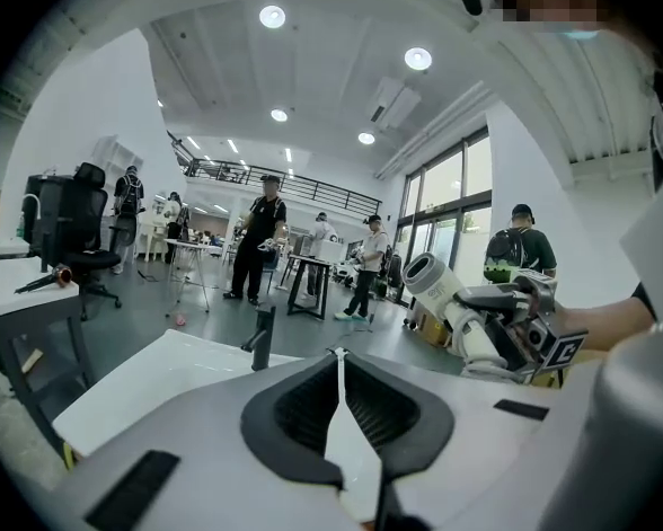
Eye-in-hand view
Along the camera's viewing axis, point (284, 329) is 1.62 metres out.
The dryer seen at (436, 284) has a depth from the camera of 0.22 metres.
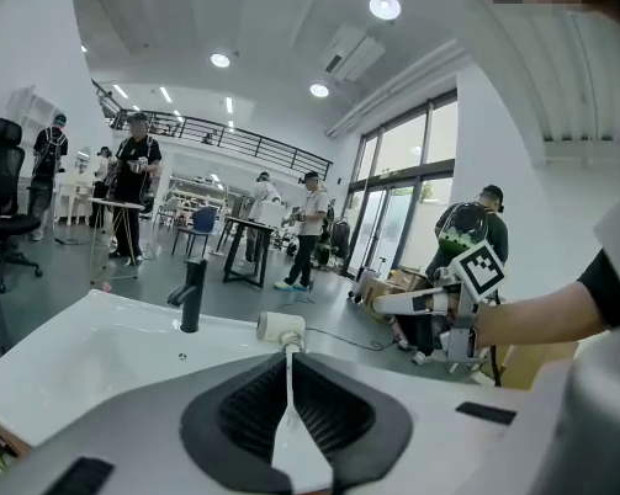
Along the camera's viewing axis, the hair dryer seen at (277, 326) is 0.41 metres out.
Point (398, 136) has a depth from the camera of 4.19 metres.
